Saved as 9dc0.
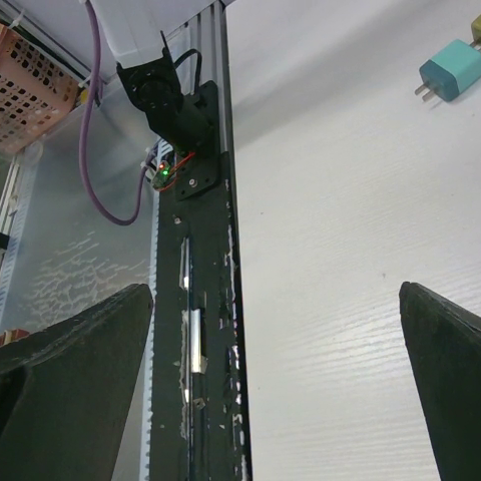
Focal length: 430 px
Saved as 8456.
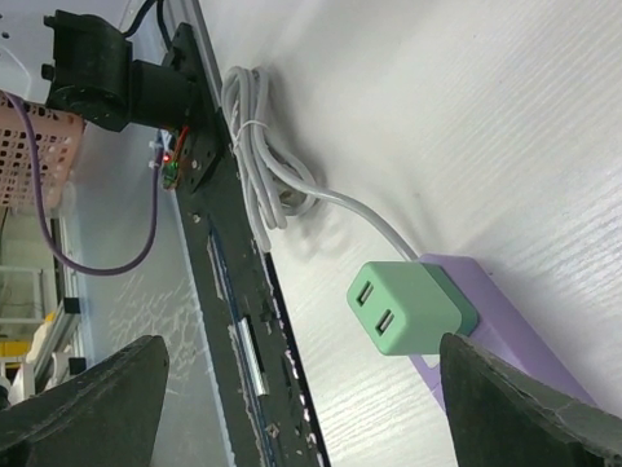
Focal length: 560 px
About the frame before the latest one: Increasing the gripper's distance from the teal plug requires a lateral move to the left.
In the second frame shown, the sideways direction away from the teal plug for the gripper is left.
